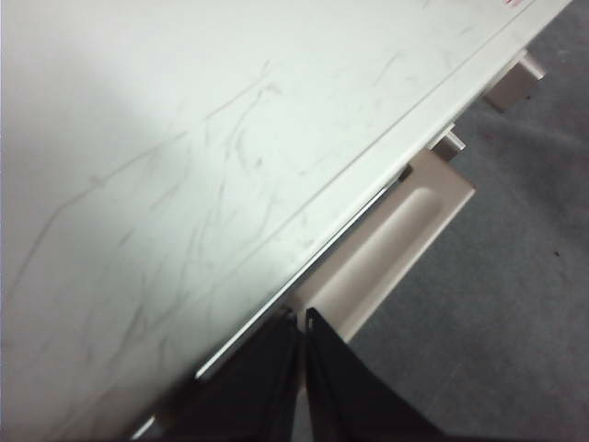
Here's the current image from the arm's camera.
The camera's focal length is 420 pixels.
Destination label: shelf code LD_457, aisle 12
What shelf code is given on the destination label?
The shelf code is LD_457.
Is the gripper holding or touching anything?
The dark gripper tips are in front of the beige piece beside the white panel, but it isn't clear whether they are touching it.
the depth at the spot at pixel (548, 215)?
415 millimetres
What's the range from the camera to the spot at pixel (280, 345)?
97 millimetres
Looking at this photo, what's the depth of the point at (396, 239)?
145 millimetres
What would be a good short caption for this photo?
A close-up of a scuffed white panel with a beige, recessed piece along its edge, above a dark grey surface.
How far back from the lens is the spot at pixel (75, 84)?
126 millimetres
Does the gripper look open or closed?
It looks closed or nearly closed, with its dark tips very near each other.
